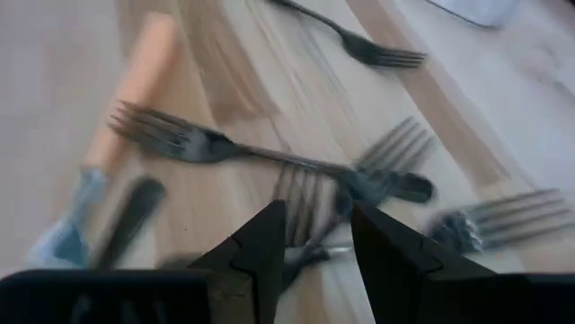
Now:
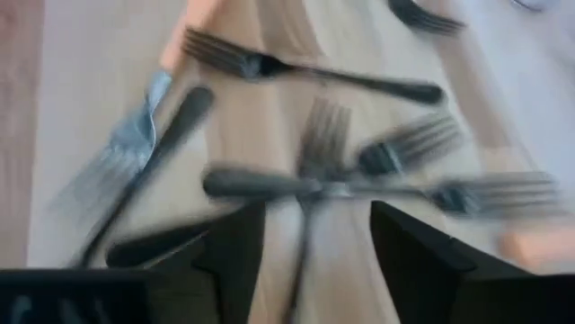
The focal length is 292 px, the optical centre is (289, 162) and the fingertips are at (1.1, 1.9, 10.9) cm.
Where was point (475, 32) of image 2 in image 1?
[439, 60]
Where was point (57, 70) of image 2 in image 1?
out of view
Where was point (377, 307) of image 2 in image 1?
out of view
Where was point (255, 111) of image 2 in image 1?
[212, 197]
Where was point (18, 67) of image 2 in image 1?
out of view
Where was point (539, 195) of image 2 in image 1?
[551, 219]
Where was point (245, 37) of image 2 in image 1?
[191, 109]
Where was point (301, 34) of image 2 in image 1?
[252, 95]
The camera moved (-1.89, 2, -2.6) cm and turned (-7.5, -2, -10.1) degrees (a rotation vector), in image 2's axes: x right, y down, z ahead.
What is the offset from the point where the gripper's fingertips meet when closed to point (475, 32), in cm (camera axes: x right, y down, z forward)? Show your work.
Match in image 1: (439, 60)
Lens distortion: small
Without the rotation = (439, 60) rotated by (7.5, 2, 10.1) degrees = (481, 44)
Disparity in y = 44 - 32 = 12 px
Pixels from centre = 44 - 162 = -118 px
Depth = (focal length · move down - pixels from centre · move ahead) / disparity = (292 · 2 - (-118) · (-2.6)) / 12 = (584 - 306.8) / 12 = 277.2 / 12 = 23.1 cm
Right of the camera ≈ 15.0 cm
Down from the camera ≈ -10.4 cm
From the fingertips = (right, down, depth) - fingertips = (15.0, -10.4, 23.1) - (1.1, 1.9, 10.9) = (13.9, -12.3, 12.2) cm
Between the fingers? no
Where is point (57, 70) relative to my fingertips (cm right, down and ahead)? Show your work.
Match in image 1: out of view, so can't triangulate
Depth by eye ≈ 16.5 cm
Right of the camera ≈ -13.3 cm
Down from the camera ≈ -5.3 cm
From the fingertips = (right, down, depth) - fingertips = (-13.3, -5.3, 16.5) - (1.1, 1.9, 10.9) = (-14.4, -7.2, 5.6) cm
Between the fingers? no
